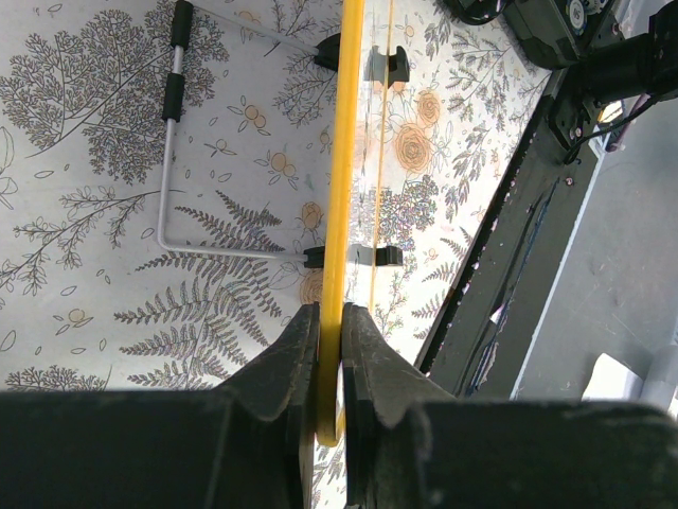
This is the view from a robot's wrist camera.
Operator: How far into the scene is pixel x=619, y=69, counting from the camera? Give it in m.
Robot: 0.484 metres
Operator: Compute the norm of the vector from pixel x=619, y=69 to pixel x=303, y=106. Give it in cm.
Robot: 37.4 centimetres
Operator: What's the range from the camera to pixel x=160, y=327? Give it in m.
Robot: 0.273 metres
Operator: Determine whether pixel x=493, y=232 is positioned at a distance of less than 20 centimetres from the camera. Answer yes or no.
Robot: no
